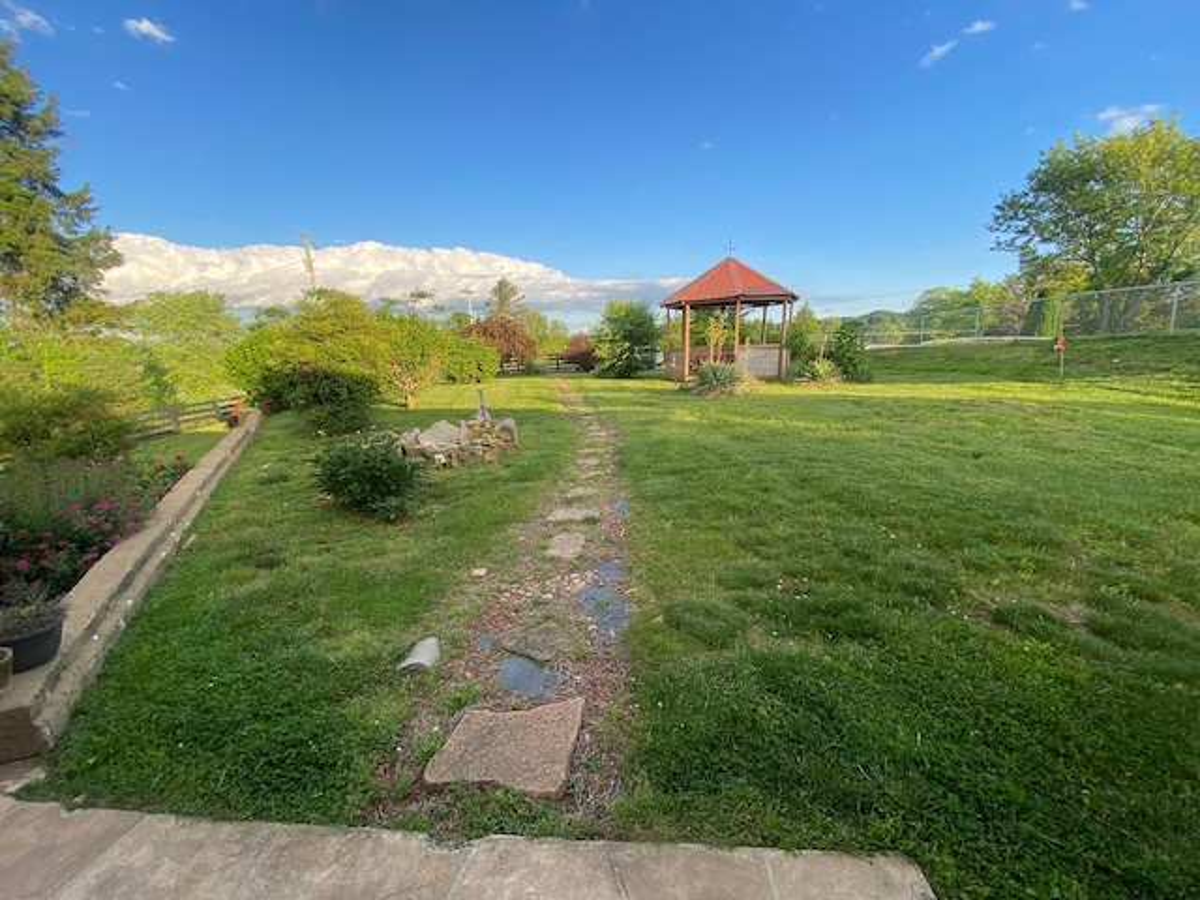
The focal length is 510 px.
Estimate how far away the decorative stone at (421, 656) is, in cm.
241.6
